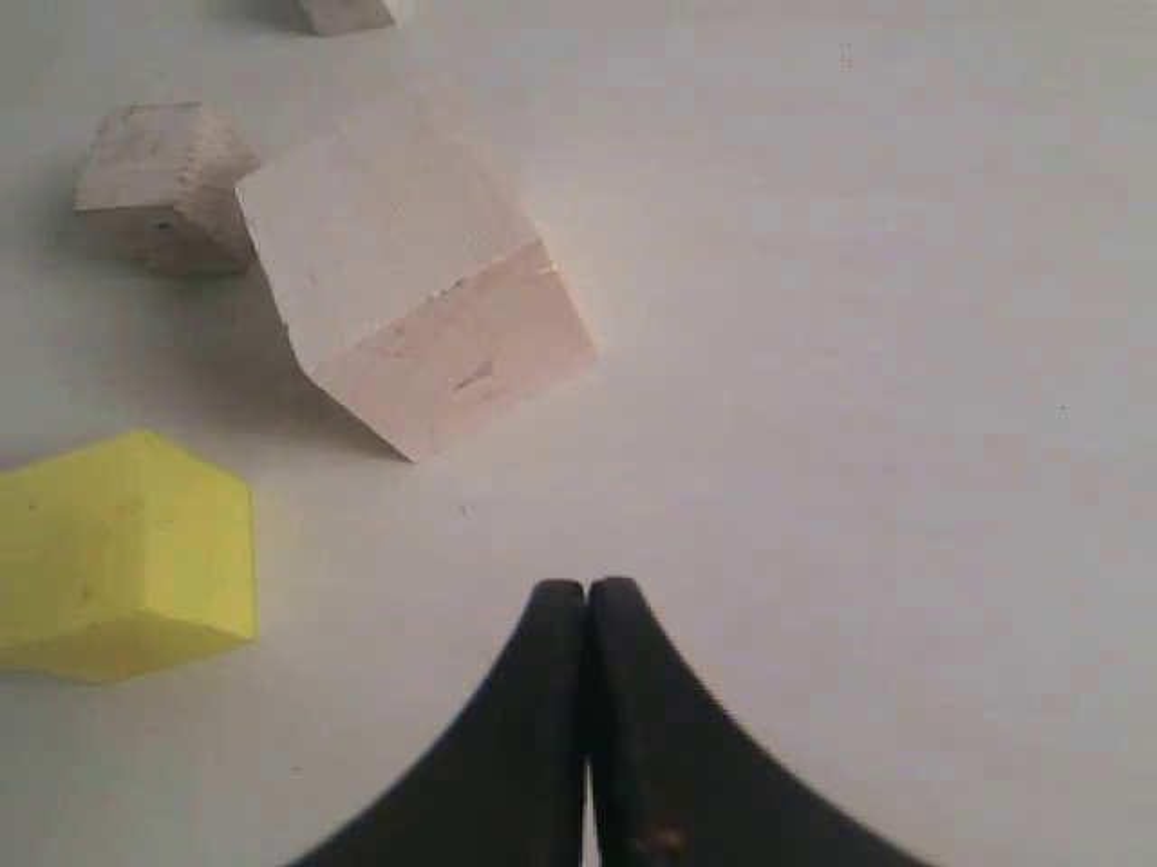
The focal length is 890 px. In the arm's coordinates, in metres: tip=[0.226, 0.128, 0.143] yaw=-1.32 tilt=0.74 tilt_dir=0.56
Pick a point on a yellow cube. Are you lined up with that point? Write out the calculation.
Yellow cube: pixel (127, 533)
Where the gripper would land if it went straight down: (714, 689)
Error right in the image ≈ -0.161 m
Error up in the image ≈ 0.040 m
Image right, in the arm's axes = (cos(yaw), sin(yaw)) = (cos(-1.32), sin(-1.32)) = (0.248, -0.969)
Image up, in the arm's axes = (-sin(yaw), cos(yaw)) = (0.969, 0.248)
Move = error right · image right + error up · image up = -0.161 · (0.248, -0.969) + 0.040 · (0.969, 0.248) = (-0.001, 0.166) m
Target = tip + move = (0.226, 0.128) + (-0.001, 0.166) = (0.225, 0.294) m
Length of the move = √((-0.001)² + 0.166²) = 0.166 m
Lined up (within 0.02 m)? 0.166 ≥ 0.02, so no
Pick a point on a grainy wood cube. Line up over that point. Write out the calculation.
Grainy wood cube: pixel (163, 172)
Where the gripper would land if it went straight down: (714, 689)
Error right in the image ≈ -0.185 m
Error up in the image ≈ 0.175 m
Image right, in the arm's axes = (cos(yaw), sin(yaw)) = (cos(-1.32), sin(-1.32)) = (0.248, -0.969)
Image up, in the arm's axes = (-sin(yaw), cos(yaw)) = (0.969, 0.248)
Move = error right · image right + error up · image up = -0.185 · (0.248, -0.969) + 0.175 · (0.969, 0.248) = (0.124, 0.223) m
Target = tip + move = (0.226, 0.128) + (0.124, 0.223) = (0.350, 0.351) m
Length of the move = √(0.124² + 0.223²) = 0.255 m
Lined up before moving (within 0.02 m)? 0.255 ≥ 0.02, so no
